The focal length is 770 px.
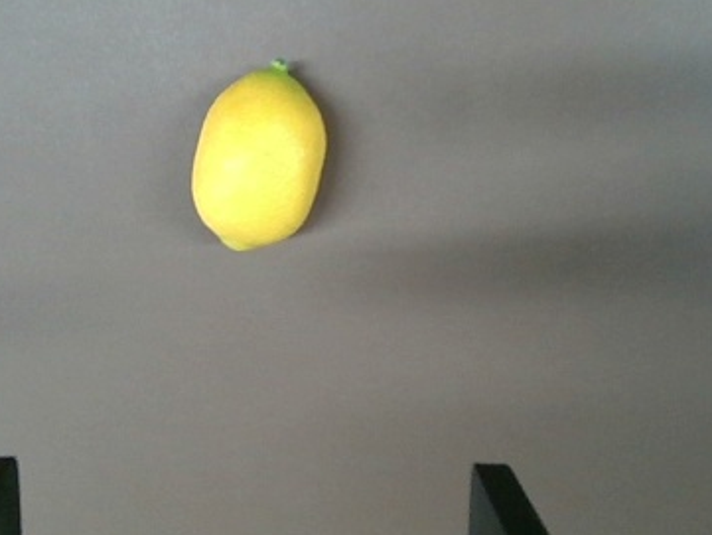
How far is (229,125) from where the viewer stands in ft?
1.15

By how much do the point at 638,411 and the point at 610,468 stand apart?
37 millimetres

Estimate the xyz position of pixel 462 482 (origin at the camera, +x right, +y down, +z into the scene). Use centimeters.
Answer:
(5.9, 12.1, 44.8)

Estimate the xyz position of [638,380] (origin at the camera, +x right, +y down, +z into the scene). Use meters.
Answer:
(0.150, 0.059, 0.426)

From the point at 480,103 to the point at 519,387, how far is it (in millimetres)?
156

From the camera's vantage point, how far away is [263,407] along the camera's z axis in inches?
17.36

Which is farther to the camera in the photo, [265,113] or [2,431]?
[2,431]

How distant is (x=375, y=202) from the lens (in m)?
0.41

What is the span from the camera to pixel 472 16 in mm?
376

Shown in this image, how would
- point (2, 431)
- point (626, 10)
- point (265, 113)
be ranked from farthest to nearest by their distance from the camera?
point (2, 431) > point (626, 10) > point (265, 113)

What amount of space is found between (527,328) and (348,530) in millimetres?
160

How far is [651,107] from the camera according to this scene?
38.6 centimetres

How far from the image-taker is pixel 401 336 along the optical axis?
0.42 meters

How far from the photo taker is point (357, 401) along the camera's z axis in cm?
43.7

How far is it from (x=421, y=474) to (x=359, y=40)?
0.24 meters

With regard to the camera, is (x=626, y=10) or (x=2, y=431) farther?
(x=2, y=431)

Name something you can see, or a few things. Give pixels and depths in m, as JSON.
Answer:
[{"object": "lemon", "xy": [259, 158], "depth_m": 0.347}]

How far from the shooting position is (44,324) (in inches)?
17.02
